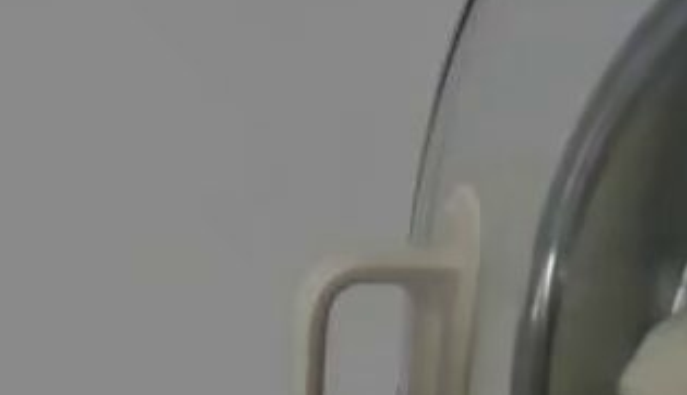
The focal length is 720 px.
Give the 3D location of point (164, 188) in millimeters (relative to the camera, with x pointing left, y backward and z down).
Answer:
(120, -475, -6)

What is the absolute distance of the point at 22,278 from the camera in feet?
1.534

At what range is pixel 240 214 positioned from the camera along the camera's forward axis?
0.482 m

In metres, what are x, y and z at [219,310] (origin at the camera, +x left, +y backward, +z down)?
(0.086, -0.485, 0.078)

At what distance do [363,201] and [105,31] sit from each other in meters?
0.202

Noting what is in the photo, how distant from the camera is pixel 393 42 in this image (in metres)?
0.486

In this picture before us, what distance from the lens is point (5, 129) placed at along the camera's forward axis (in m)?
0.460

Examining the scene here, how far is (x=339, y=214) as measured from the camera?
490mm

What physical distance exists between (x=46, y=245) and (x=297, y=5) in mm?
230

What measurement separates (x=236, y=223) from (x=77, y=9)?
0.171 m

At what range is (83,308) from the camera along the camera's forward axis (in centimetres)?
47.4

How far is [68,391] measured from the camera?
47.6cm

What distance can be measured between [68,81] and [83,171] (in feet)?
0.192

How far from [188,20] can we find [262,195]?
0.122 metres

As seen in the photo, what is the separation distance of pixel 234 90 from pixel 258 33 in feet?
0.129

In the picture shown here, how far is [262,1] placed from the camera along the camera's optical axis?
18.65 inches

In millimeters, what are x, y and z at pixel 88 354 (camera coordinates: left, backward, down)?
(178, -476, 109)

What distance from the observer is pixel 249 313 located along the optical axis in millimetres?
488
